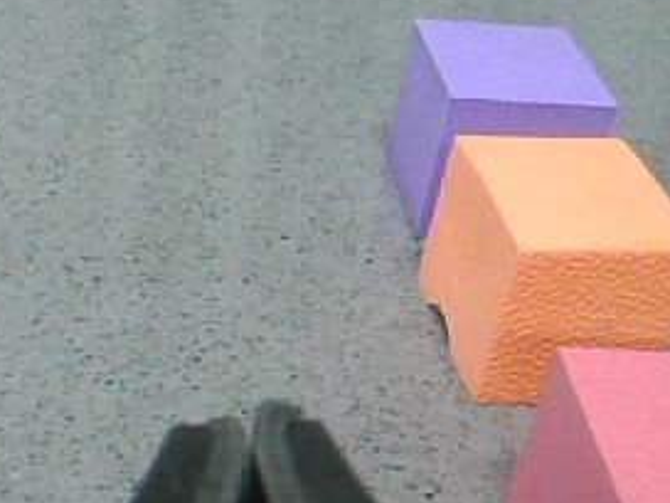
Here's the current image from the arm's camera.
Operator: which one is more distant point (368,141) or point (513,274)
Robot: point (368,141)
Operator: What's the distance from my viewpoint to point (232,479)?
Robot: 107 mm
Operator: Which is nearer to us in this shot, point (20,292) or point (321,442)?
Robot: point (321,442)
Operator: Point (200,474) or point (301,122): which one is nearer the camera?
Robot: point (200,474)
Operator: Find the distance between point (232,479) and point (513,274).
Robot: 253 mm
